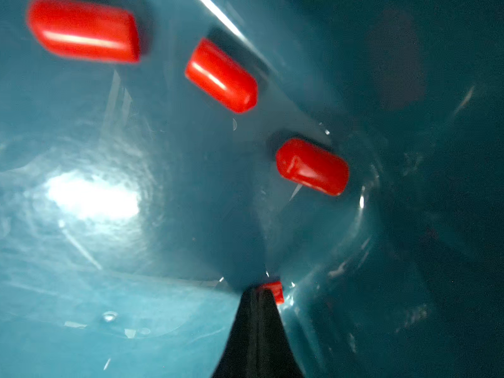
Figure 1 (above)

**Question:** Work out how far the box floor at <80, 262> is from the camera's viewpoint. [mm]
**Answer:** 72 millimeters

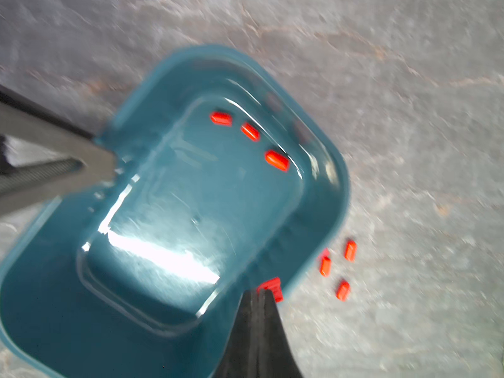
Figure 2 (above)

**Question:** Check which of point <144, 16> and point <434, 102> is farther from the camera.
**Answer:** point <434, 102>

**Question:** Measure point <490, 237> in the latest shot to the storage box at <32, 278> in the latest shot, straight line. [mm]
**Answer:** 472 millimeters

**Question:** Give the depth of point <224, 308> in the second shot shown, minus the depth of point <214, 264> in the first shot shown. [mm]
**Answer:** 129 millimeters

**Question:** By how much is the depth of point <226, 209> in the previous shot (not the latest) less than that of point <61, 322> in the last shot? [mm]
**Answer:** 98 millimeters

